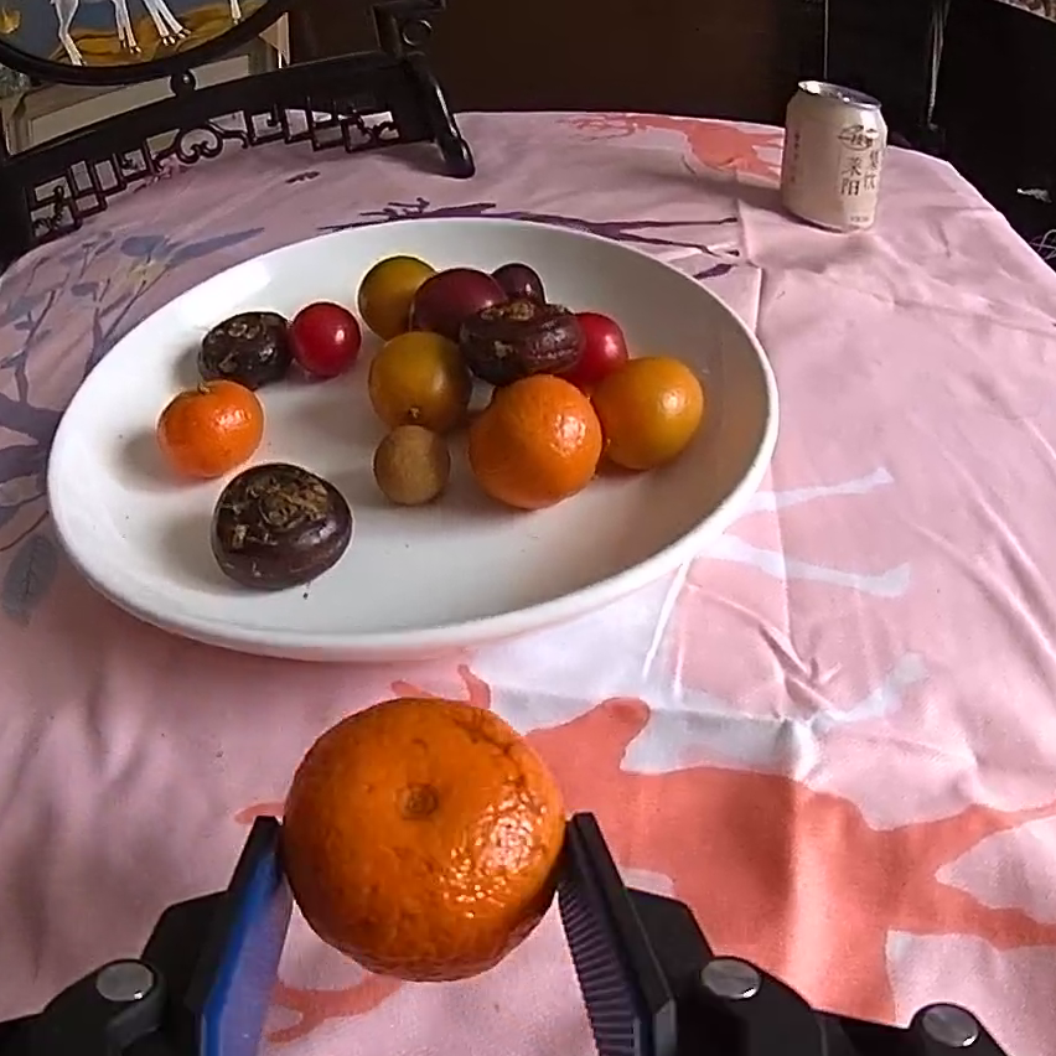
Input: To pick up the mandarin seen at (424, 821), how wide is it across?
Output: Around 4.1 centimetres across.
Input: What distance separates the can seen at (837, 133) from the mandarin seen at (424, 821)?
Output: Just about 45.2 centimetres.
